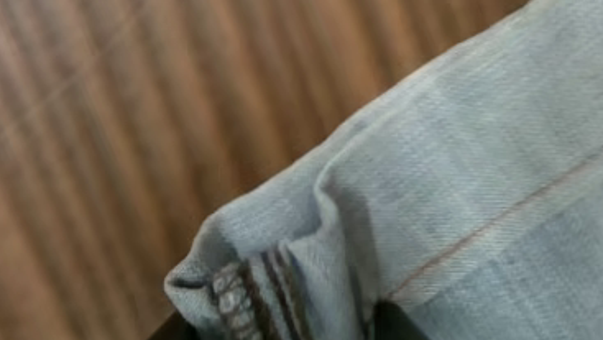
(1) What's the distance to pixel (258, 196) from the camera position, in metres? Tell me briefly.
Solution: The camera sees pixel (258, 196) at a depth of 0.090 metres.
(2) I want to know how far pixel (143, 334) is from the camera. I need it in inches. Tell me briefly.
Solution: Along the camera's viewing axis, pixel (143, 334) is 3.8 inches out.
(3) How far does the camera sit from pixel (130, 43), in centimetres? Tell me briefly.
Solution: Pixel (130, 43) is at a depth of 8.4 centimetres.
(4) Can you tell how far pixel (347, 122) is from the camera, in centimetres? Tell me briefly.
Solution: The z-distance from the camera to pixel (347, 122) is 9.0 centimetres.
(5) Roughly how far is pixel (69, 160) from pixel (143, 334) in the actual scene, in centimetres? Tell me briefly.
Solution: The segment joining pixel (69, 160) and pixel (143, 334) has a length of 3.4 centimetres.
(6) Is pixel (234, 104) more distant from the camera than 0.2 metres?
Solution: Nope
